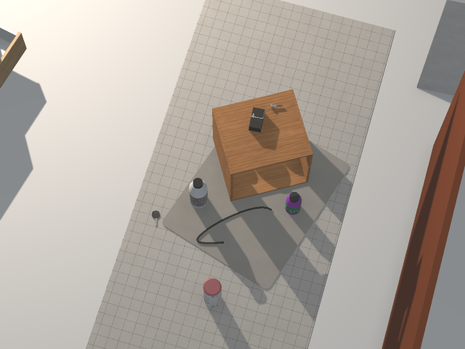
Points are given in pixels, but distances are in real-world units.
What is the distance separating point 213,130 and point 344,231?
1.049 meters

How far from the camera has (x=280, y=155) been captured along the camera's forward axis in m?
3.525

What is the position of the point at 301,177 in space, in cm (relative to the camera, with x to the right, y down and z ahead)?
(21.1, 1.0, 374.3)

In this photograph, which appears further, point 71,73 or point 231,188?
point 71,73

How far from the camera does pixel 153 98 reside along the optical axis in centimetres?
475.0

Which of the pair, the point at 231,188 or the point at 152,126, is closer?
the point at 231,188

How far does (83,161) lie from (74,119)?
0.591 ft

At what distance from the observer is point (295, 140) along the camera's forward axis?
3.542 meters

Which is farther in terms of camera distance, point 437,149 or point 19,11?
point 19,11

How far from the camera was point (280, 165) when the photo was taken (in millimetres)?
3757

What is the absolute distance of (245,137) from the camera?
3544 mm

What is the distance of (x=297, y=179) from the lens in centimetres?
374.0

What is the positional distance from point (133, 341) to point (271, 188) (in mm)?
626

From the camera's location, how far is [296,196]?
3.622m

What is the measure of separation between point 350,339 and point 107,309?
1156 mm

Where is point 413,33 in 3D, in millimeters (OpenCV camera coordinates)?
(723, -561, 4855)

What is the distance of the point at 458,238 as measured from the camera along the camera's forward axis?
14.939 ft
